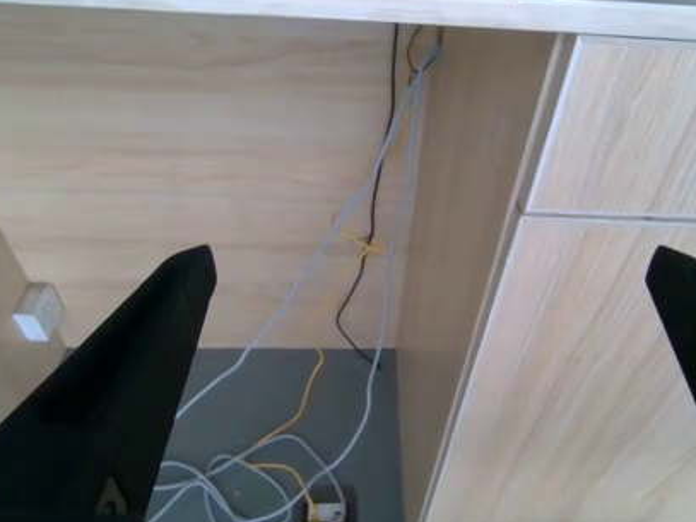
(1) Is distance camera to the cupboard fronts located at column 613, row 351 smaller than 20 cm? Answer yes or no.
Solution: no
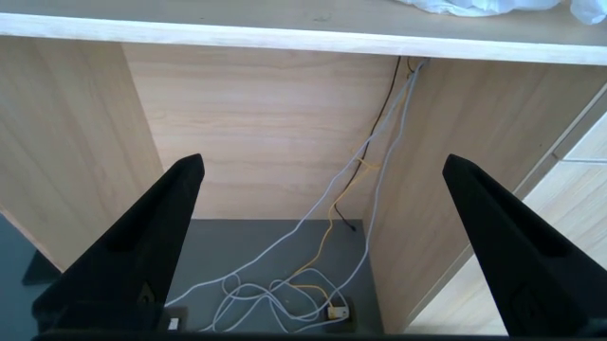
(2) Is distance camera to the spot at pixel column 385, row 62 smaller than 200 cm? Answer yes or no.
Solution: yes
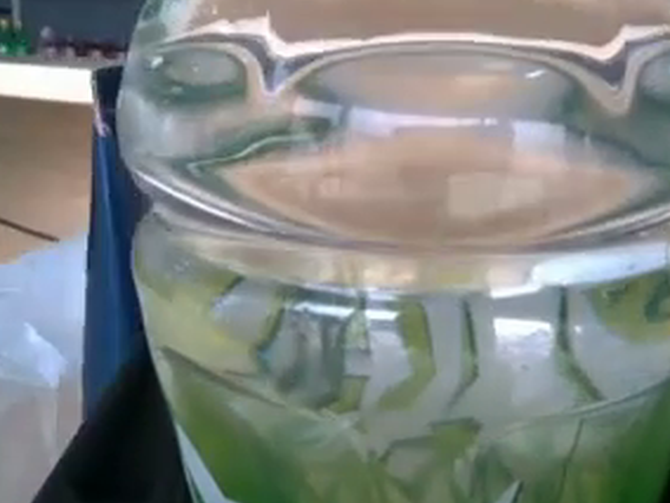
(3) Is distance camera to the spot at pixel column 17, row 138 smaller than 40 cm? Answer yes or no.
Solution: no
